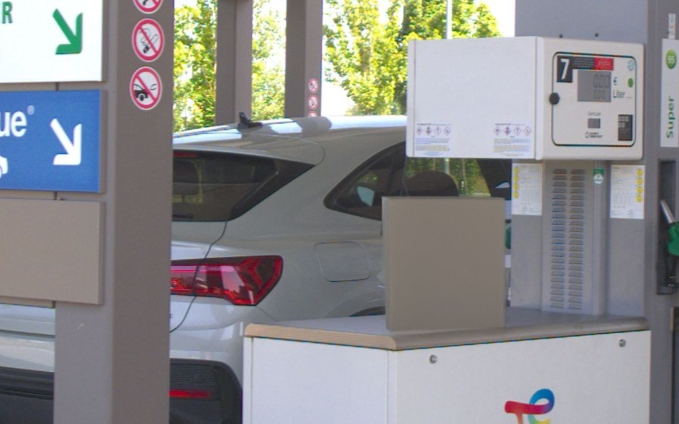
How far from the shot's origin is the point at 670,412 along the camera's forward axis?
6826 millimetres

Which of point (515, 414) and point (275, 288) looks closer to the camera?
point (515, 414)

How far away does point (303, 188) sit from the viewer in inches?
315

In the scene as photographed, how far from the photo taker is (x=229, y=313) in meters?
7.68

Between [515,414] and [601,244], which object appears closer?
[515,414]

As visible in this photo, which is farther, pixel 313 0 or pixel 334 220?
pixel 313 0

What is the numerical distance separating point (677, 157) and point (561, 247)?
18.9 inches

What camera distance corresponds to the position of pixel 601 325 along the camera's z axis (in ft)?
22.7

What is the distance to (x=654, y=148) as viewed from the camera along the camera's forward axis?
22.0 feet

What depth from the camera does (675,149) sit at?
686 cm

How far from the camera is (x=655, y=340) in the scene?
675cm

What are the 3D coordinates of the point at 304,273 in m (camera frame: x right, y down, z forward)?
(-0.12, 0.22, 7.84)

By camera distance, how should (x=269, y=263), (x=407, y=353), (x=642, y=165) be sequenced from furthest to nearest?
(x=269, y=263) → (x=642, y=165) → (x=407, y=353)

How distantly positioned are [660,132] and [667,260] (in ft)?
1.31

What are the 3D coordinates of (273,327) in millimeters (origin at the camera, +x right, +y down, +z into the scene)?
(-229, 403, 7729)

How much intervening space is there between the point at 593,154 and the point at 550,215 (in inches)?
24.0

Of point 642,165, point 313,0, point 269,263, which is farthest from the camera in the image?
point 313,0

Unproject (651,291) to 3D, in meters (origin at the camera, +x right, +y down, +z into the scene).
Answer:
(0.96, 0.24, 6.88)

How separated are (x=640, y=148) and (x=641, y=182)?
0.47 ft

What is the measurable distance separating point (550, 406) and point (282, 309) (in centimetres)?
158

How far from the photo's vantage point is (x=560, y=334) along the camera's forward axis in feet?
22.3

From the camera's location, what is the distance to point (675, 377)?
22.6ft

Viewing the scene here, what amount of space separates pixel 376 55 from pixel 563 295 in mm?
33310
